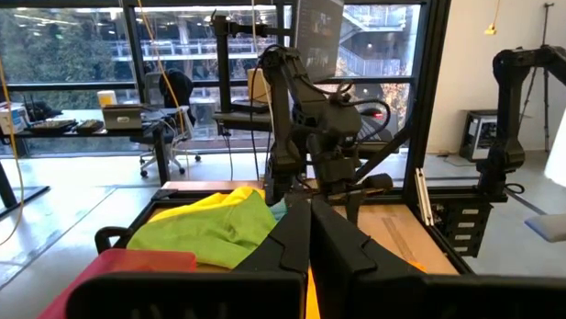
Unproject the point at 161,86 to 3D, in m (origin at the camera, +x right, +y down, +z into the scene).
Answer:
(-1.300, -0.777, 3.185)

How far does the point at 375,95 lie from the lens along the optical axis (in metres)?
3.391

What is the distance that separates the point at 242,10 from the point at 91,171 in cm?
239.4

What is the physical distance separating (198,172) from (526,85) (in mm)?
3456

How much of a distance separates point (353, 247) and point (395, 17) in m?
3.649

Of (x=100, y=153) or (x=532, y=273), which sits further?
(x=100, y=153)

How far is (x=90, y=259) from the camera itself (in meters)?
1.935

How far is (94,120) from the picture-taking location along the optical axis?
6.588 ft

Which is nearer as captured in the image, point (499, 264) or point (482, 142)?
point (499, 264)

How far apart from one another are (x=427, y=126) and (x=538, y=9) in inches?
124.52

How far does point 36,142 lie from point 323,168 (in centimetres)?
418.9

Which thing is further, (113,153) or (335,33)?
(113,153)

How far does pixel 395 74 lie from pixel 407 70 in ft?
0.448

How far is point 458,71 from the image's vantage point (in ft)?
9.669

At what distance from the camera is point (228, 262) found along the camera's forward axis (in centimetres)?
59.6

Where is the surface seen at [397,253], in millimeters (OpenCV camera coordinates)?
(250, 204, 643)

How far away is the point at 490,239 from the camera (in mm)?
2049

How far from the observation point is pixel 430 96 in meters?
0.720

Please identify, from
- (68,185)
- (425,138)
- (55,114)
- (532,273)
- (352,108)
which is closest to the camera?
(352,108)

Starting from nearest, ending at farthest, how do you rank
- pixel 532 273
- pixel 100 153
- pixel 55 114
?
pixel 532 273 < pixel 55 114 < pixel 100 153

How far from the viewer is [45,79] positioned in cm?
329.4

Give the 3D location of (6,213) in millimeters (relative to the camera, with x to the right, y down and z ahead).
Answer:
(-2318, 455, 2467)

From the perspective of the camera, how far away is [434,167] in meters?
2.957
